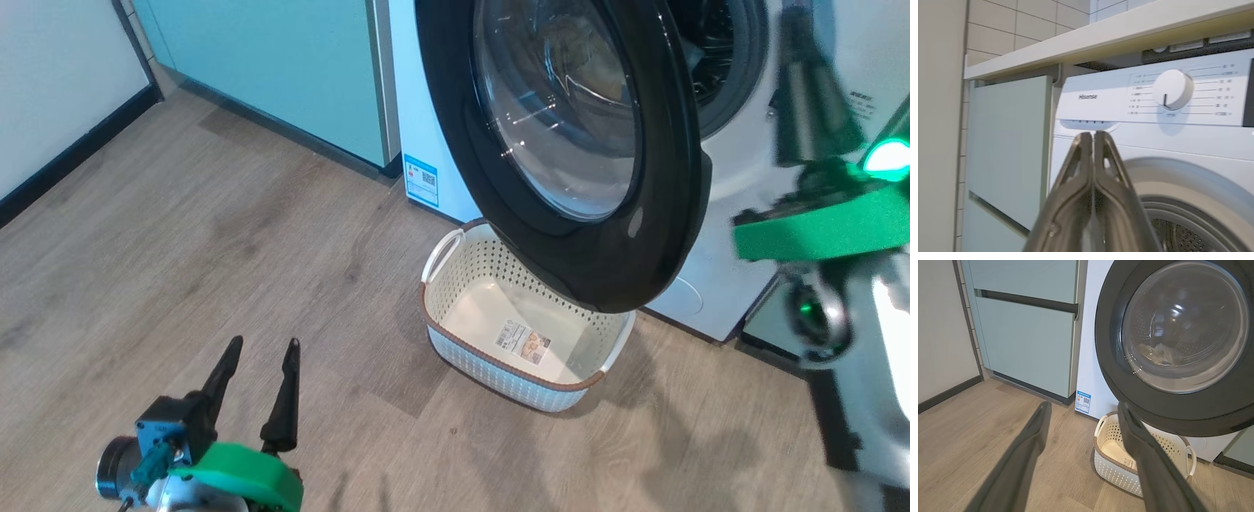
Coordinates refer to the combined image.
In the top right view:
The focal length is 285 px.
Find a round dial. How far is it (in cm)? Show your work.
Pixel: (1171, 89)
Edges: (1162, 105), (1184, 72)
Span in pixels = √((1184 − 1162)² + (105 − 72)²) = 40 px
True span ≈ 5.4 cm
Depth = focal length × true span ÷ span in pixels = 285 × 5.4 ÷ 40 = 38.5 cm
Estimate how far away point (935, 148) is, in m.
1.046
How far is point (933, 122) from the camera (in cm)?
103.9
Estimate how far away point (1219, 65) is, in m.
0.370
